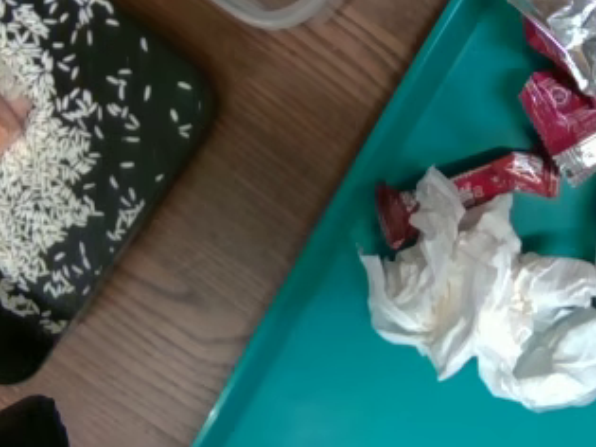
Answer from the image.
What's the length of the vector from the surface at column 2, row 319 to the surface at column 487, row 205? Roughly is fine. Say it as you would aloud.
Twenty-six centimetres.
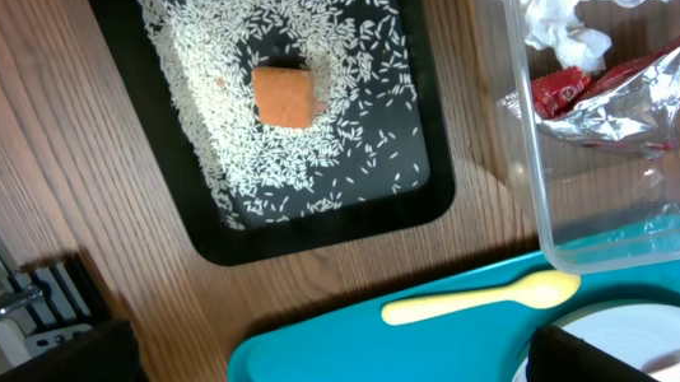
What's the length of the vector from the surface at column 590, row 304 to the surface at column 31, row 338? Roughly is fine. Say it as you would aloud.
Forty-seven centimetres.
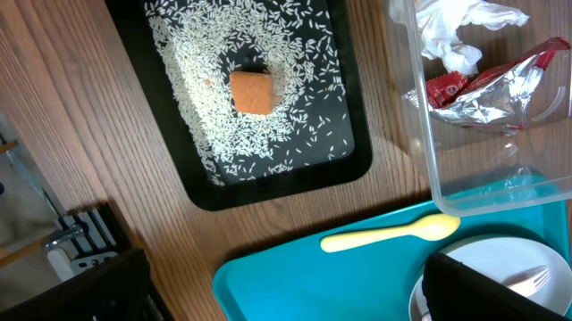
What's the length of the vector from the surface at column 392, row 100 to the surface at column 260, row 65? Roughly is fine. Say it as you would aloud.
Fourteen centimetres.
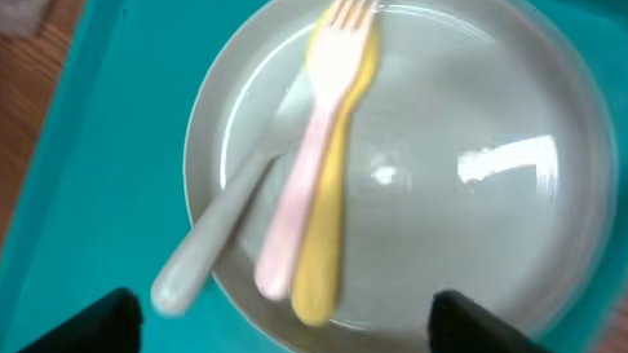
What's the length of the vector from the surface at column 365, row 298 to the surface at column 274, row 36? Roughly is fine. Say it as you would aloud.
Fourteen centimetres.
